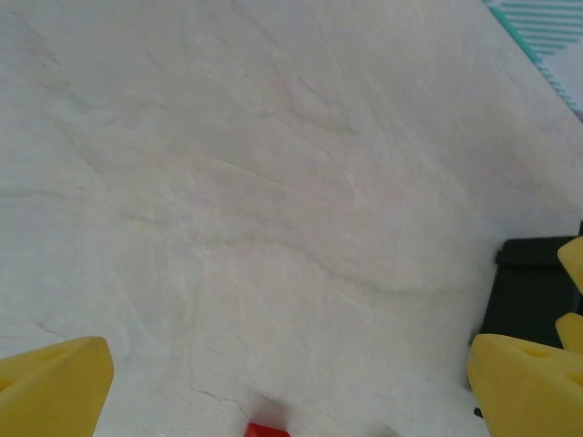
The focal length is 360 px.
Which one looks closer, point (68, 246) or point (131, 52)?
point (68, 246)

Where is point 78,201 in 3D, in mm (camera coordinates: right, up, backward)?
(-133, 12, -227)

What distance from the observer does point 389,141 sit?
1.060 ft

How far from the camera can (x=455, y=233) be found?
0.34 meters

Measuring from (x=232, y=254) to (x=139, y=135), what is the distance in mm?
105

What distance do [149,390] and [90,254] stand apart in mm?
96

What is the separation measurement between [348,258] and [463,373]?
0.527ft

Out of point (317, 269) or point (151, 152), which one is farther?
point (317, 269)

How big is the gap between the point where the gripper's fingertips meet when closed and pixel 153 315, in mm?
171

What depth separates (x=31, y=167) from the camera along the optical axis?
219mm

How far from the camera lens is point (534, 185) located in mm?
391

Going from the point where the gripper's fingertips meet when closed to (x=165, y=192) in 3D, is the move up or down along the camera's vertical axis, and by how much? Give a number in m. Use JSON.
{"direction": "up", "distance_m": 0.054}

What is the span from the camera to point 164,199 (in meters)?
0.25

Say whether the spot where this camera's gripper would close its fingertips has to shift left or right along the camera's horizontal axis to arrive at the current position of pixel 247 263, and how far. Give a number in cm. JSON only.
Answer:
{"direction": "left", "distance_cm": 2.9}

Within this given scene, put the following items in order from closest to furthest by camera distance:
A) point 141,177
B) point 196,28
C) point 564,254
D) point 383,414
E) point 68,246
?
point 564,254, point 68,246, point 141,177, point 196,28, point 383,414

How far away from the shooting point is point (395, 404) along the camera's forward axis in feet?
0.98

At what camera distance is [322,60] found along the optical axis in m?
0.30

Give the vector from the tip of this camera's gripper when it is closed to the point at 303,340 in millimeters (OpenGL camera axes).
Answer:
(13, -58, -181)

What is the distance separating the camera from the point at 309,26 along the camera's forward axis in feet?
1.00

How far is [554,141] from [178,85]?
42.1 centimetres

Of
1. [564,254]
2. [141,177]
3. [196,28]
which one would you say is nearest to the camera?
[564,254]

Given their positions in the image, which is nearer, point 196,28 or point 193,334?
point 193,334

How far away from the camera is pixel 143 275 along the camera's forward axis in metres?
0.24

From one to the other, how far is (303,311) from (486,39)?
35.6cm

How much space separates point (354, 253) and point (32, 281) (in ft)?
0.74

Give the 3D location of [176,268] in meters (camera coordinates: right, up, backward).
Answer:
(-0.075, -0.033, -0.245)

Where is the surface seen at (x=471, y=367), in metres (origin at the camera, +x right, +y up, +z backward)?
(0.049, -0.039, -0.093)
